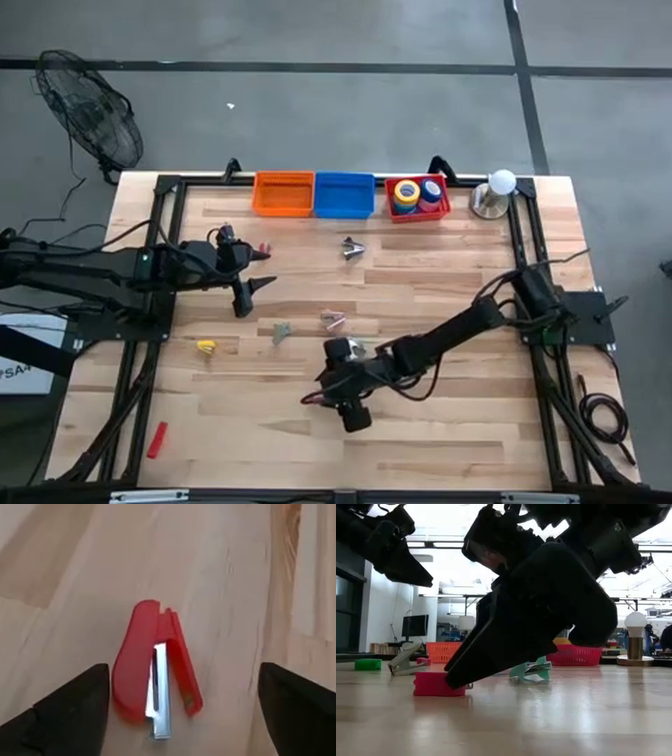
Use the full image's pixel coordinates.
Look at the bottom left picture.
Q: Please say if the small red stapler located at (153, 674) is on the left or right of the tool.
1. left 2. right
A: 1
